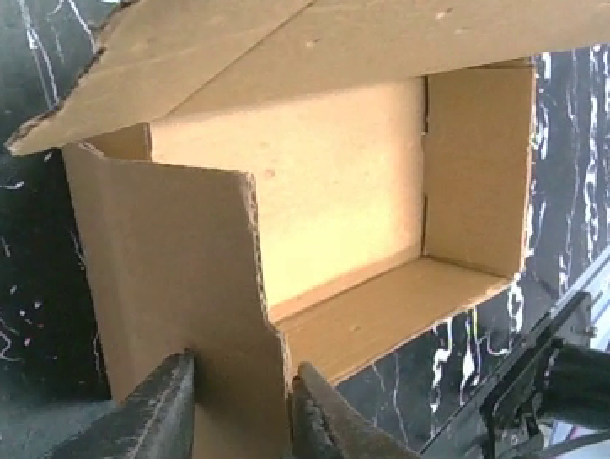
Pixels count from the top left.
<question>Does the spot at pixel (422,375) or the spot at pixel (401,289) sit farther from the camera?</question>
<answer>The spot at pixel (422,375).</answer>
<question>Need depth of the spot at pixel (577,59) from the camera. In centimetres, please.</question>
<answer>52.0cm.</answer>
<question>i need the depth for the spot at pixel (600,4)
In centimetres, please.</question>
<answer>20.2cm.</answer>
<question>What distance separates the spot at pixel (36,334) from the spot at pixel (600,4)? In centimetres, please.</question>
<answer>19.1cm.</answer>
<question>Is the spot at pixel (551,56) out past 20cm from the camera?</question>
<answer>Yes.</answer>
